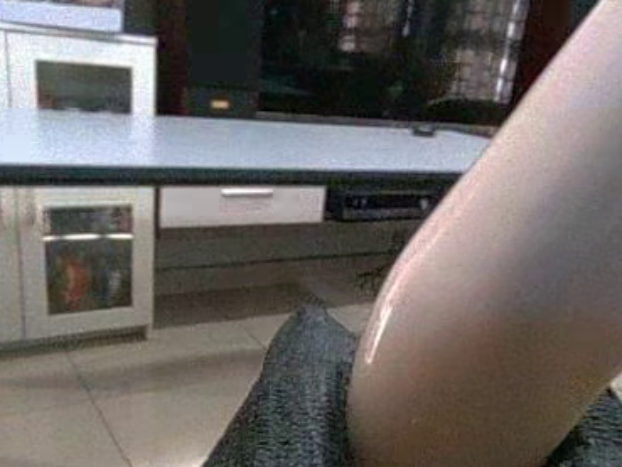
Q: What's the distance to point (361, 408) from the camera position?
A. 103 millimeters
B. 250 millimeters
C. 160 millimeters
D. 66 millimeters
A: D
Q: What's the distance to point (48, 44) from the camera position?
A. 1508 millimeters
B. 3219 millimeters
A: A
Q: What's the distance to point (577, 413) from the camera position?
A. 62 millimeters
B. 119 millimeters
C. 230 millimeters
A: A
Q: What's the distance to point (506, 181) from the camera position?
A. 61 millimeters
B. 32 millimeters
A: A
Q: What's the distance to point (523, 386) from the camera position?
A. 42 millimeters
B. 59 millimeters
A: B
